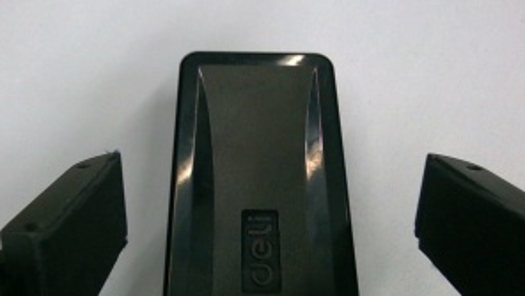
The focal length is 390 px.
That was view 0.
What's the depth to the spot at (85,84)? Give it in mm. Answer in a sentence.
The estimated depth of the spot at (85,84) from the camera is 150 mm.
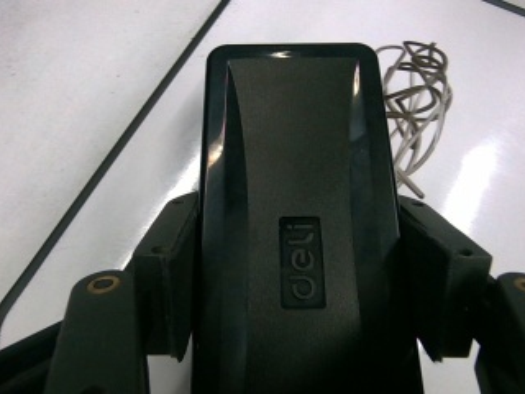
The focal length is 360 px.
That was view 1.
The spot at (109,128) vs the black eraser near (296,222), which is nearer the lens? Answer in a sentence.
In the depth comparison of the spot at (109,128) and the black eraser near (296,222), the closer one is the black eraser near (296,222).
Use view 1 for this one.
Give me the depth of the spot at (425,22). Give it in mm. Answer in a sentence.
The camera is separated from the spot at (425,22) by 145 mm.
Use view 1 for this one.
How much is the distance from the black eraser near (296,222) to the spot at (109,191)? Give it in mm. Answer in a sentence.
A straight line from the black eraser near (296,222) to the spot at (109,191) would be 73 mm long.
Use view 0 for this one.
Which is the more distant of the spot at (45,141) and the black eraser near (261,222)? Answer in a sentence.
Of the spot at (45,141) and the black eraser near (261,222), the one farther from the camera is the spot at (45,141).
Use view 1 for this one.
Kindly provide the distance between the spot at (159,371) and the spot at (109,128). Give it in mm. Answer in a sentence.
Measured in 3D, the distance from the spot at (159,371) to the spot at (109,128) is 86 mm.
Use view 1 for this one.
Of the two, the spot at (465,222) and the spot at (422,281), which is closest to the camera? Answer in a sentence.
Between the spot at (422,281) and the spot at (465,222), the nearer to the camera turns out to be the spot at (422,281).
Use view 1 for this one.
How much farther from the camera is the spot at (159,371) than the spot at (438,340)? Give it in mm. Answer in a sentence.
The depth of the spot at (159,371) exceeds that of the spot at (438,340) by 25 mm.
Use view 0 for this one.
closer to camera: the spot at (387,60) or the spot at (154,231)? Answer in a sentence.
Looking at the spot at (387,60) and the spot at (154,231), the camera sits closer to the spot at (154,231).
